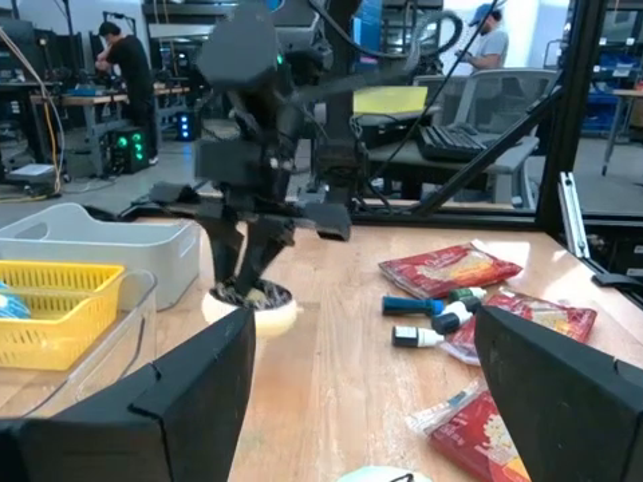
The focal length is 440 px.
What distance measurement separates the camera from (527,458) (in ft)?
0.277

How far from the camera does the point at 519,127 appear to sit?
0.703m

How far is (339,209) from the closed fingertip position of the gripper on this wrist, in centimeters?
25.5

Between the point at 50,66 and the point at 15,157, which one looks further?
the point at 15,157

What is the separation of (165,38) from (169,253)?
4.743 m

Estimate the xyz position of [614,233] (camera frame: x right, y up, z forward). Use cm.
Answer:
(50.4, 1.3, 73.8)

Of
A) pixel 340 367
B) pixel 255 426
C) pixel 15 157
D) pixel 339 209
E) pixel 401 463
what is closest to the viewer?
pixel 401 463

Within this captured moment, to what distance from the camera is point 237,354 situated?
0.293 ft

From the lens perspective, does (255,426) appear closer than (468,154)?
Yes

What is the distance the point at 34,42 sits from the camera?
11.757 ft

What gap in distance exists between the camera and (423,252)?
64.8 centimetres

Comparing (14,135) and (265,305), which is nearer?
(265,305)

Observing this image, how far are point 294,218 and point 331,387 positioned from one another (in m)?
0.147

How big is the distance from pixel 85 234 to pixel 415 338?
453 mm

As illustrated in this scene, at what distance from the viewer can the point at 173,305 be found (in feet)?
1.611

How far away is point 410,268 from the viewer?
56.0 cm

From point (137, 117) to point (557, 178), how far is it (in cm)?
431.7

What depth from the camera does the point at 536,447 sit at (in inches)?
3.19

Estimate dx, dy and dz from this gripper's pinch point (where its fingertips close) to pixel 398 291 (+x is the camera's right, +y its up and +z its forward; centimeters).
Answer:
(8.3, -4.1, 42.0)

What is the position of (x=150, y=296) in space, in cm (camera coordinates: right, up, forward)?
(-18.8, -6.1, 47.5)

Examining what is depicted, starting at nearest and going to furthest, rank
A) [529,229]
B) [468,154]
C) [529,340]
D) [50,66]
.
[529,340], [529,229], [468,154], [50,66]

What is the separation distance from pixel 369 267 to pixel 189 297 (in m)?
0.240

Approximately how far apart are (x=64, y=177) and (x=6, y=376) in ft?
14.141

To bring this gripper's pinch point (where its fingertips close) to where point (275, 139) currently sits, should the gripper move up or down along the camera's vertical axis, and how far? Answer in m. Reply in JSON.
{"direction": "up", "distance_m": 0.104}

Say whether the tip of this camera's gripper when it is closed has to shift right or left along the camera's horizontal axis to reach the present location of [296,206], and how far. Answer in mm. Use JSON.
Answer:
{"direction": "left", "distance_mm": 32}

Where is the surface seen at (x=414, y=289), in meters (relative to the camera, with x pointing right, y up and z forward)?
(0.110, -0.058, 0.512)

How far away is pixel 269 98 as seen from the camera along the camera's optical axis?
347 millimetres
